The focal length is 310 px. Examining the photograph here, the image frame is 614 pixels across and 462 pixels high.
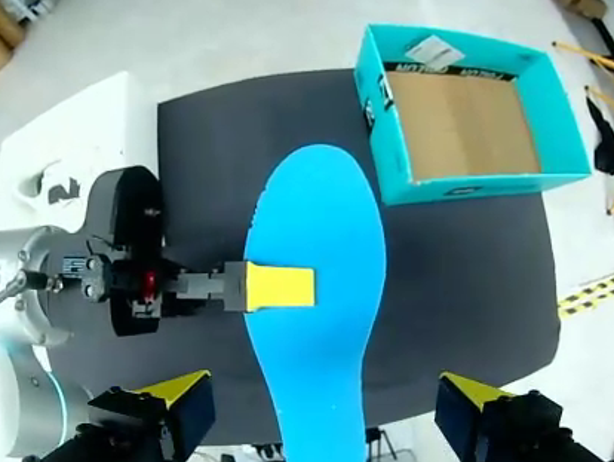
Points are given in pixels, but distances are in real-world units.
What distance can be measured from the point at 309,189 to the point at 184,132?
1.551 feet

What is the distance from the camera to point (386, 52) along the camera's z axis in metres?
0.51

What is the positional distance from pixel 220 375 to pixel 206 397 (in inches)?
18.97

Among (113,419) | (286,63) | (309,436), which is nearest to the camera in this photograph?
(113,419)

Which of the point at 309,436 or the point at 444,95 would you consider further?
the point at 444,95

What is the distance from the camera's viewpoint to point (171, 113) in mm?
576

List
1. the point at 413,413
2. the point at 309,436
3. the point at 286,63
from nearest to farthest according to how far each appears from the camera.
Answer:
the point at 309,436, the point at 413,413, the point at 286,63

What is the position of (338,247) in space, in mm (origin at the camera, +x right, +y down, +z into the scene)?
(19, 10, 192)

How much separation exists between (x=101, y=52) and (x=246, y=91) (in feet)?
5.63

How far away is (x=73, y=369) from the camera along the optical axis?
1.696 feet

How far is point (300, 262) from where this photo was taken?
7.44 inches

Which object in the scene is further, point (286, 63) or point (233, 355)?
point (286, 63)

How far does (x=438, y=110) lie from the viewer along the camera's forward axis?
22.31 inches

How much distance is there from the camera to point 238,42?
1424 millimetres

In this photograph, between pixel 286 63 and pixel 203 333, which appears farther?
pixel 286 63

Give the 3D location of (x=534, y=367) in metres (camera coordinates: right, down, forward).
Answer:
(0.508, 0.291, 0.516)

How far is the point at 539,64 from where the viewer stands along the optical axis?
0.47 m

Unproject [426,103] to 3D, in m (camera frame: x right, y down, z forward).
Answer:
(0.234, -0.264, 0.568)

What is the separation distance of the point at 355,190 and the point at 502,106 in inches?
23.79

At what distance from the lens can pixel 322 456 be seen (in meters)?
0.18

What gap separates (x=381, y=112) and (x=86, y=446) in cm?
50.2

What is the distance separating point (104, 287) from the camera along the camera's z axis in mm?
120

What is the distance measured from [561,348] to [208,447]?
6.487ft
